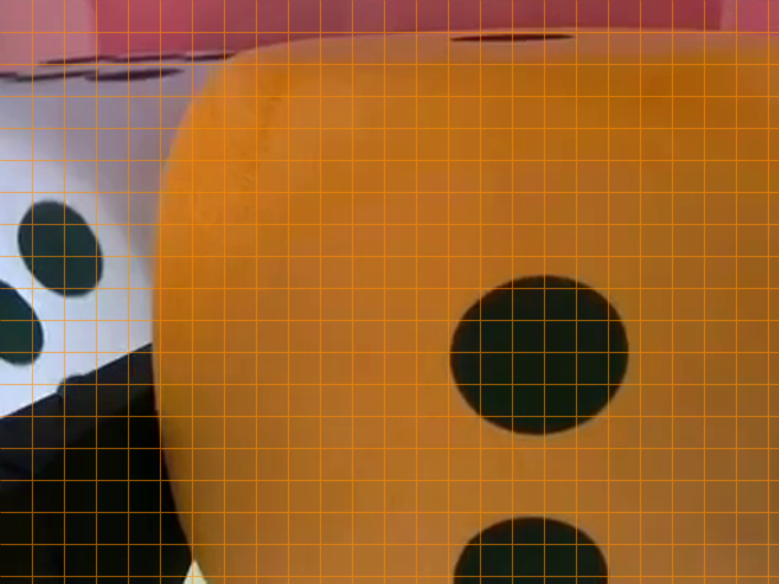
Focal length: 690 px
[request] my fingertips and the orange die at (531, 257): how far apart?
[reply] The separation between the fingertips and the orange die at (531, 257) measures 4.9cm.
